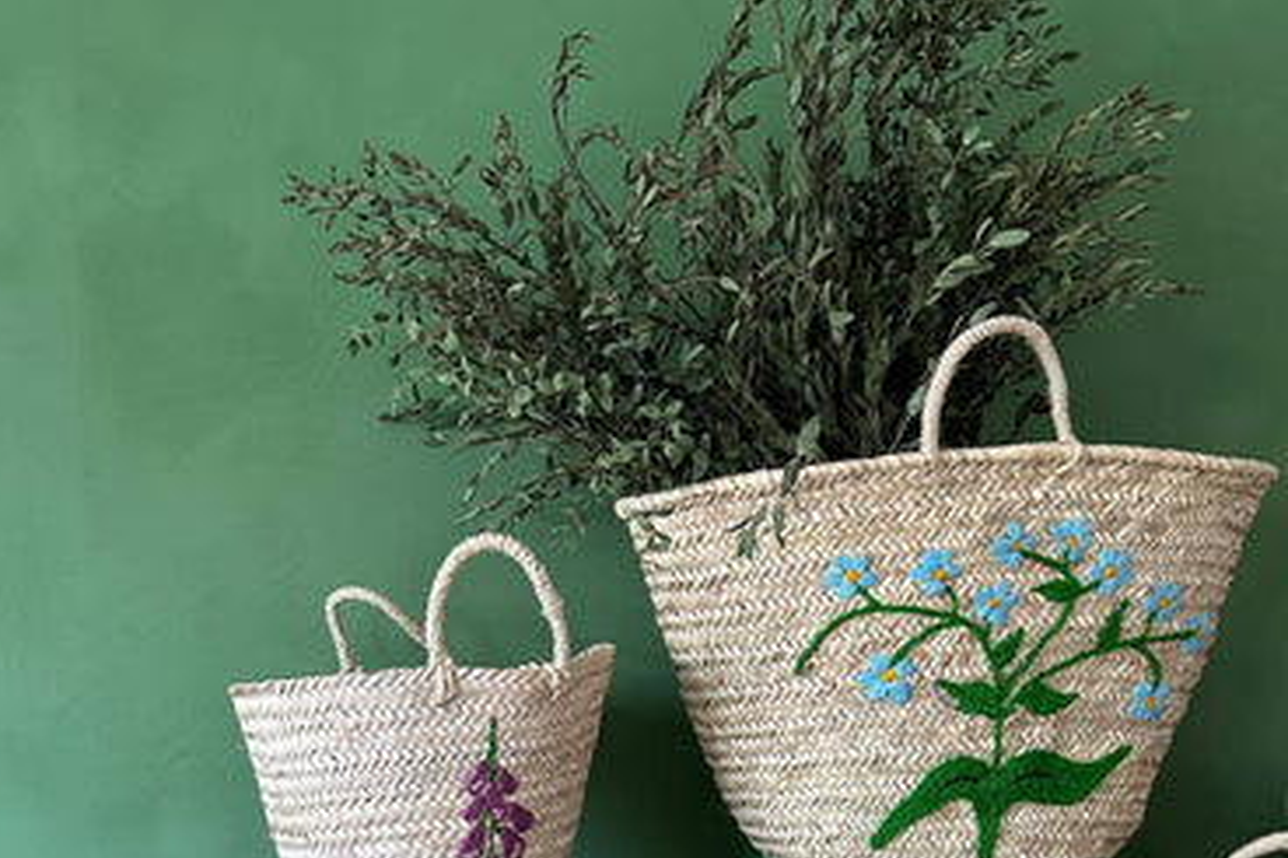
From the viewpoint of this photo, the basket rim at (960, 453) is 1.32 m away.
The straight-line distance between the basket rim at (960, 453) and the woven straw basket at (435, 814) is 0.48 m.
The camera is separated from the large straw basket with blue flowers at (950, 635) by 1.36 m.
